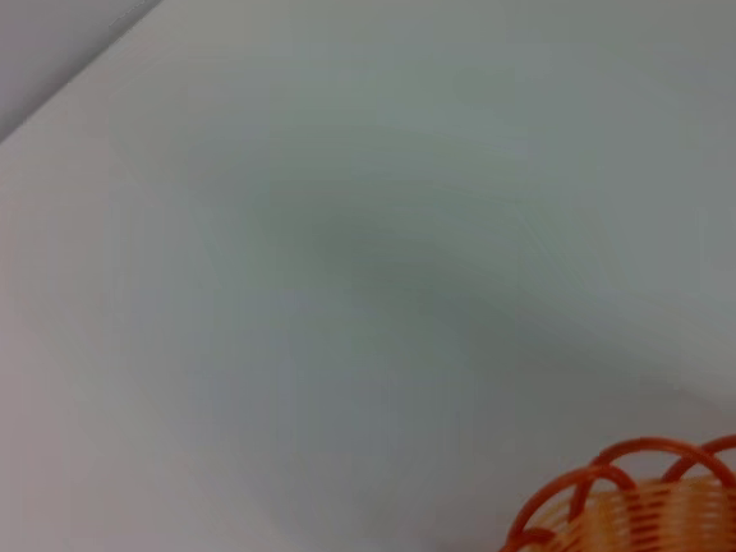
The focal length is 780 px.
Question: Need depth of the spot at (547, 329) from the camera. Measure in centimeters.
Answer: Approximately 29.9 cm.

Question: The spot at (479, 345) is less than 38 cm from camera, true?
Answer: Yep.

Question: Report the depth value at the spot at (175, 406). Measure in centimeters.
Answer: 29.1 cm or so.

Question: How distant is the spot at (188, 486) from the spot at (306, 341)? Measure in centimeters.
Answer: 6.8 cm

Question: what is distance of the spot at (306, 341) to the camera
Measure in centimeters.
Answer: That's 30.1 cm.

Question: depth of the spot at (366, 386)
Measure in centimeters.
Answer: That's 29.0 cm.

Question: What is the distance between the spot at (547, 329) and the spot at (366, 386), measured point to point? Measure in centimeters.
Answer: Approximately 7.2 cm.

